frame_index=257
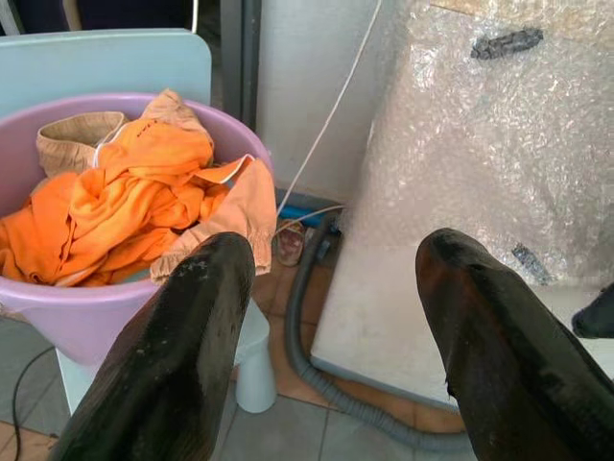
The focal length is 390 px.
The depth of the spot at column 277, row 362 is 91 cm.
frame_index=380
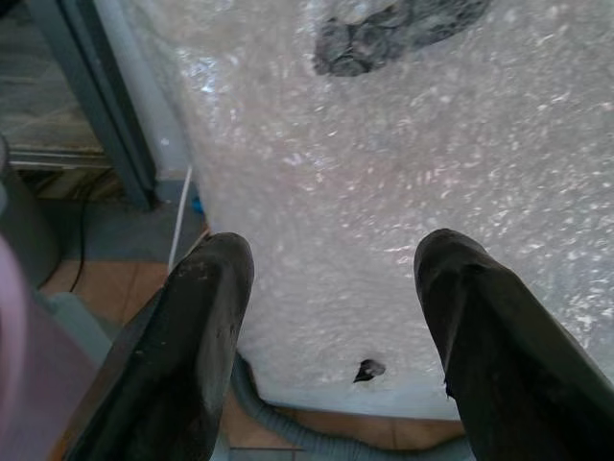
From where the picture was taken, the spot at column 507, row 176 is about 16 cm away.
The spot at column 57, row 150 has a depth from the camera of 107 cm.
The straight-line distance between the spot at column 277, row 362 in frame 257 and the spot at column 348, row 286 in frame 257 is 37 cm.
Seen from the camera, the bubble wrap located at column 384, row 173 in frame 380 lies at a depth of 16 cm.
